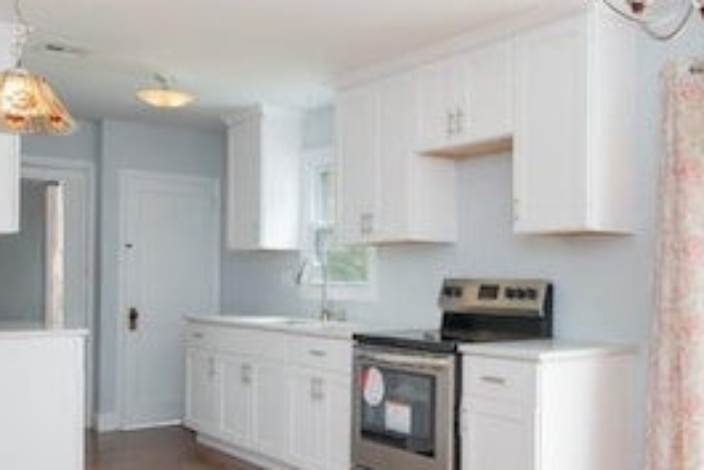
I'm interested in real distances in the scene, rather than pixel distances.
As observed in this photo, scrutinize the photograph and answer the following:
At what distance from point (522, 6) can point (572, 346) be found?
1542 mm

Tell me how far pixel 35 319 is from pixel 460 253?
2501mm

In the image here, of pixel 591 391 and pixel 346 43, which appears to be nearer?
pixel 591 391

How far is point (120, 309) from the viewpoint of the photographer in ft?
22.1

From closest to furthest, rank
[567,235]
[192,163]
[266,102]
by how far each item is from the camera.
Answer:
[567,235] → [266,102] → [192,163]

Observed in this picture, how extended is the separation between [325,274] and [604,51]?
293cm

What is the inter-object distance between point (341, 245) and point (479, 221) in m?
1.29

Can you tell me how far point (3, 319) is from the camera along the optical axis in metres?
5.14

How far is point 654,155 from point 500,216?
38.4 inches

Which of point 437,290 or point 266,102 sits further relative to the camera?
point 266,102

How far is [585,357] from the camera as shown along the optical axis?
11.0 feet

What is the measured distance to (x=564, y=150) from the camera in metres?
3.55

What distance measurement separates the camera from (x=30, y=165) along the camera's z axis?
6.55 m

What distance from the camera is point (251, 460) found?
5472 mm

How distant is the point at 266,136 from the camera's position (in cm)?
612

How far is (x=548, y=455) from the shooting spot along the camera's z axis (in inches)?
127

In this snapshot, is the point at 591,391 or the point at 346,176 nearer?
the point at 591,391

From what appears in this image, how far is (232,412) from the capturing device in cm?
557

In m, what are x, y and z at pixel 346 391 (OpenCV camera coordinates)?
(-0.01, 0.85, 4.41)

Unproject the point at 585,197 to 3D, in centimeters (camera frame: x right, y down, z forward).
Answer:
(102, -16, 345)

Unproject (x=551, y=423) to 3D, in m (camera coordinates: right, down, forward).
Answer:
(0.82, 0.78, 3.24)

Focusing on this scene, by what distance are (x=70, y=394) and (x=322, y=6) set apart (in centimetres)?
238

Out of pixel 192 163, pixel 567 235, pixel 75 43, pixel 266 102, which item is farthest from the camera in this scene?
pixel 192 163
